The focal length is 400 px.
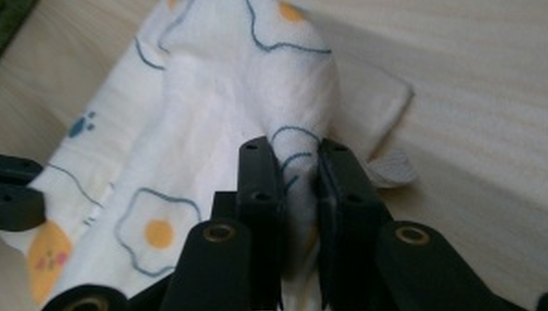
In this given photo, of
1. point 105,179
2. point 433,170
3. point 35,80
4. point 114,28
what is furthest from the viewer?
point 35,80

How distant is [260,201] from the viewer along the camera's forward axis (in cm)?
7.4

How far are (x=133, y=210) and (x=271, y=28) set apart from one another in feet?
0.240

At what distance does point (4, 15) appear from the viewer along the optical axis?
0.261 m

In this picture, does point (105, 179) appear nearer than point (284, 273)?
No

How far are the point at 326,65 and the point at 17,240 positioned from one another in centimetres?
16.4

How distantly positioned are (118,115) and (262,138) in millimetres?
94

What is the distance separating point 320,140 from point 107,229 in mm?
84

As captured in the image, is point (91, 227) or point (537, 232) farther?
point (91, 227)

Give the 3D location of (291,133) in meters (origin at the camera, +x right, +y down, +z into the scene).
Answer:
(0.004, -0.005, 0.094)

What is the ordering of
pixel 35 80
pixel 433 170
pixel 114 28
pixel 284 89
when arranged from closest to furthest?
pixel 284 89
pixel 433 170
pixel 114 28
pixel 35 80

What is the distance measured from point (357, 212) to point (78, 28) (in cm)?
22.7

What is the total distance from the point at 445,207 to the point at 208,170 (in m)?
0.067

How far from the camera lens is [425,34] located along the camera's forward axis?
0.130m

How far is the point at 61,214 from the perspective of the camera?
0.166 m

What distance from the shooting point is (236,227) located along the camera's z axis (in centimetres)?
7.0

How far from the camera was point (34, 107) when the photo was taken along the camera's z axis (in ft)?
0.746

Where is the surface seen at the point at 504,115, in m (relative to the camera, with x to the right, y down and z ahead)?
(0.063, -0.011, 0.112)

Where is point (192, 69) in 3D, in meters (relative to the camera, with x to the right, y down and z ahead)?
(-0.028, -0.030, 0.137)

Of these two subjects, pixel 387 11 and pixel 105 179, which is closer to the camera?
pixel 387 11

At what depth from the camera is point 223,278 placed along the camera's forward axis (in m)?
0.058

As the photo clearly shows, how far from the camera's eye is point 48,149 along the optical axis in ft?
0.680

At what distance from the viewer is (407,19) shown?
13.4 centimetres
